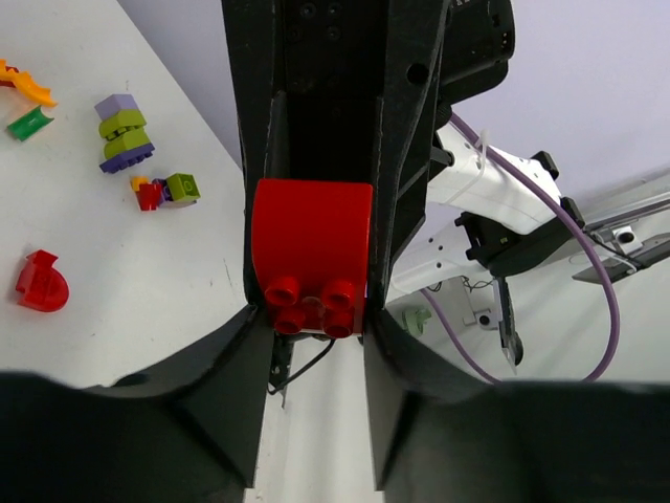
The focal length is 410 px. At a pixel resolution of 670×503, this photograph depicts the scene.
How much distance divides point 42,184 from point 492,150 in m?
0.41

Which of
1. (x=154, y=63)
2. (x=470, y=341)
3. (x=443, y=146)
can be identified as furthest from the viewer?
(x=470, y=341)

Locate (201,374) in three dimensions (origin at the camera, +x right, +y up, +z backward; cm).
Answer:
(-2.5, -2.3, -7.8)

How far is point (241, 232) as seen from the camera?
68.1 centimetres

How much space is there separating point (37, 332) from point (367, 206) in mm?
343

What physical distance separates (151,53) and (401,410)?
70.1 cm

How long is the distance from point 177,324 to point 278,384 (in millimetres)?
201

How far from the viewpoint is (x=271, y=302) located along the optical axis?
0.12 metres

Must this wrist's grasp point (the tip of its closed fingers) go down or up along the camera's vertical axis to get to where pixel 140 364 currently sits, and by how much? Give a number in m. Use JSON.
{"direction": "down", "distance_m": 0.093}

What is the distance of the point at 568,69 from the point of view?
2.178 ft

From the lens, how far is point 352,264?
4.25 inches

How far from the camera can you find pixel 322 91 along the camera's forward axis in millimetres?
164

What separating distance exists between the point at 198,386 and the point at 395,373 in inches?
1.43

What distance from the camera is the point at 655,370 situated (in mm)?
1140

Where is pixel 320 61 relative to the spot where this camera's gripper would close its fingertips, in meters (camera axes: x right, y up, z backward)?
(0.001, 0.093, -0.010)

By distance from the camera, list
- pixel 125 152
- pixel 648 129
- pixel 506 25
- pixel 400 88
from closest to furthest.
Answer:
pixel 400 88, pixel 506 25, pixel 125 152, pixel 648 129

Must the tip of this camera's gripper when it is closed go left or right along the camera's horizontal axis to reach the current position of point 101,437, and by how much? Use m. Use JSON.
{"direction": "left", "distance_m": 0.021}

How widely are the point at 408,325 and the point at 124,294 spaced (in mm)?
854

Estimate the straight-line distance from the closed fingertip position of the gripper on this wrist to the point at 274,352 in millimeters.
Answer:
499

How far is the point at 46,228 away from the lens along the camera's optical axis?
36.6cm

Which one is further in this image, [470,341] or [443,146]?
[470,341]

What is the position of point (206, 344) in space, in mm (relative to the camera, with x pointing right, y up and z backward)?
(-30, -21, -96)

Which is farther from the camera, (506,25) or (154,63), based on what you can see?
(154,63)

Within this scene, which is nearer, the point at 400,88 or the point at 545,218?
the point at 400,88

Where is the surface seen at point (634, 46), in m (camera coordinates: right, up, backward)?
(0.477, 0.328, -0.642)

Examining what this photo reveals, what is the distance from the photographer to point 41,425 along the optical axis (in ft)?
0.12

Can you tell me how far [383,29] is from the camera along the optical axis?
0.15 metres
